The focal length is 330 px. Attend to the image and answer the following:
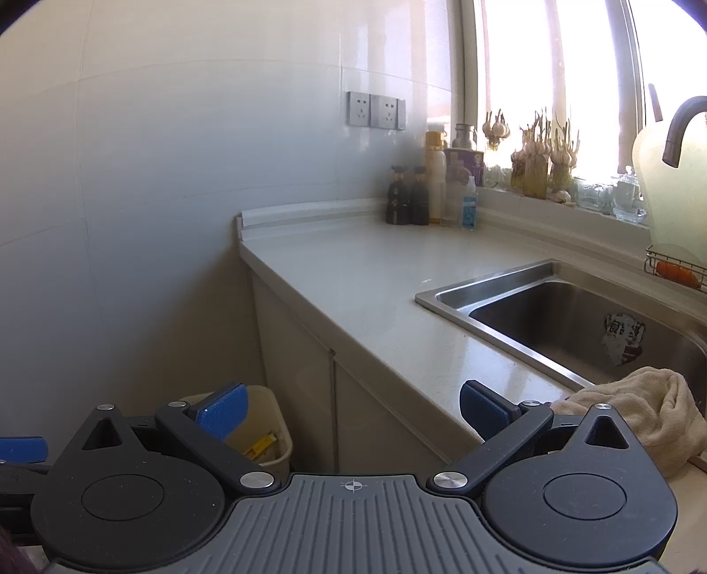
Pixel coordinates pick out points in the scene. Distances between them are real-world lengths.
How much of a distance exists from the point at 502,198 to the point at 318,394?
2.126ft

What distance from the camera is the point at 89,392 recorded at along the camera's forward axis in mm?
591

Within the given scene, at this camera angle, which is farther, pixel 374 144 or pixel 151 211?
pixel 374 144

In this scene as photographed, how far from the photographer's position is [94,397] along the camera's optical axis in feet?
1.981

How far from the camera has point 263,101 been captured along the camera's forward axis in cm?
59.9

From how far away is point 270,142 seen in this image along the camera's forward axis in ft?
2.130

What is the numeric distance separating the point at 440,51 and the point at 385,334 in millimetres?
950

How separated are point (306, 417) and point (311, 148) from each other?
59.9 cm

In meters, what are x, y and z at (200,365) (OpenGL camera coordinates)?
(-0.394, -0.154, -0.752)

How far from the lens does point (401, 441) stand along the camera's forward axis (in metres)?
0.335

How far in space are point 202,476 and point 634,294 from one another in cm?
65.2

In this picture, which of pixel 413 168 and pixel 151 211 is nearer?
pixel 151 211

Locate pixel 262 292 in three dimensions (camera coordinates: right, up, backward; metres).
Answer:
(-0.200, 0.025, -0.676)

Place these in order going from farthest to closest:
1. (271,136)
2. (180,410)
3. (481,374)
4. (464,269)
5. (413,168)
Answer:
(413,168), (271,136), (464,269), (481,374), (180,410)

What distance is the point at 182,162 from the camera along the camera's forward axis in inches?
22.10

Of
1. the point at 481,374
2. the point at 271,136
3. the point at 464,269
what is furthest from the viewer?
the point at 271,136

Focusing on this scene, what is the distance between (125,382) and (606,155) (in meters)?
1.296

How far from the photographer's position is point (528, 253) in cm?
63.2

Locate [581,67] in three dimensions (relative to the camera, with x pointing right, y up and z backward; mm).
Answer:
(572, 606, -522)

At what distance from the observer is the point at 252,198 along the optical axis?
2.228 feet

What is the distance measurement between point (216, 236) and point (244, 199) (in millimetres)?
103

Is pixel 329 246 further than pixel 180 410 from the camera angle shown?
Yes

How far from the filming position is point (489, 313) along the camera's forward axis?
0.453 m
